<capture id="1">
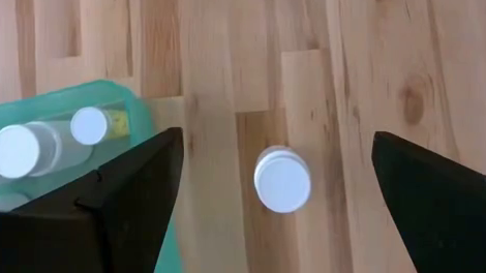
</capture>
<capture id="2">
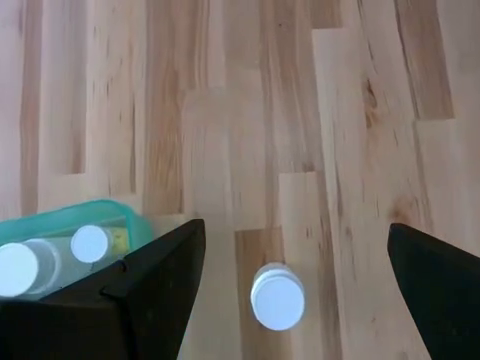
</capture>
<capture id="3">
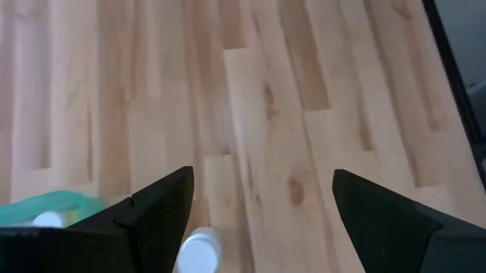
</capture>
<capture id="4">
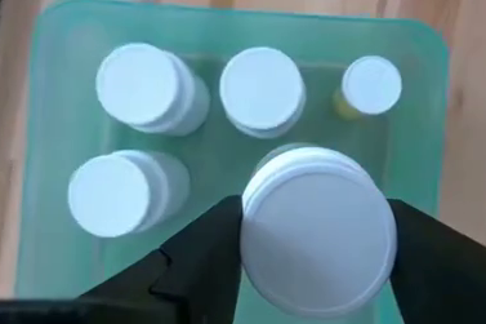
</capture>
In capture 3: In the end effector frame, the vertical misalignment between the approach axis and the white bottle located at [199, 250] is 0.116 meters down.
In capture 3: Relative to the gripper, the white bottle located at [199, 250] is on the left.
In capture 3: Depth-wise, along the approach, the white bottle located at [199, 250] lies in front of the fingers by 0.077 meters.
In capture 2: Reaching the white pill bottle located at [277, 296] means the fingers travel 0.007 meters left, 0.094 meters down and 0.087 meters forward.
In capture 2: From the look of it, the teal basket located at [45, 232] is 0.237 meters from the camera.
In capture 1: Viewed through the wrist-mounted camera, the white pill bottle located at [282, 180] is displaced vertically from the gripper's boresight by 0.076 meters down.
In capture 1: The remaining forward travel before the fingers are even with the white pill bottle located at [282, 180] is 0.091 meters.
